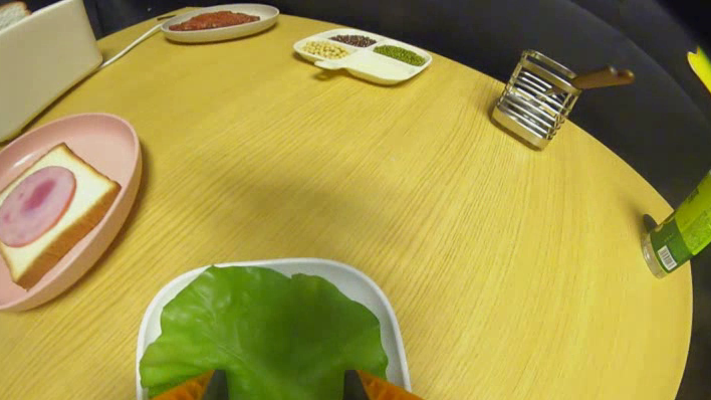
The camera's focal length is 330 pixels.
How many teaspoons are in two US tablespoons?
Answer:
There are six teaspoons in two US tablespoons.
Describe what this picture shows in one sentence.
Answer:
A light wooden table with a rounded edge holds several dishes of food, a small metal basket with a handle and a green container, seen from above a robot gripper.
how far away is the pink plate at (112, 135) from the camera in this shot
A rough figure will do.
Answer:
226mm.
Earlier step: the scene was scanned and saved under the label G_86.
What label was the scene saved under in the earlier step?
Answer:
G_86
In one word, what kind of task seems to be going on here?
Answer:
Cooking
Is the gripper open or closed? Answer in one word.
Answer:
Open
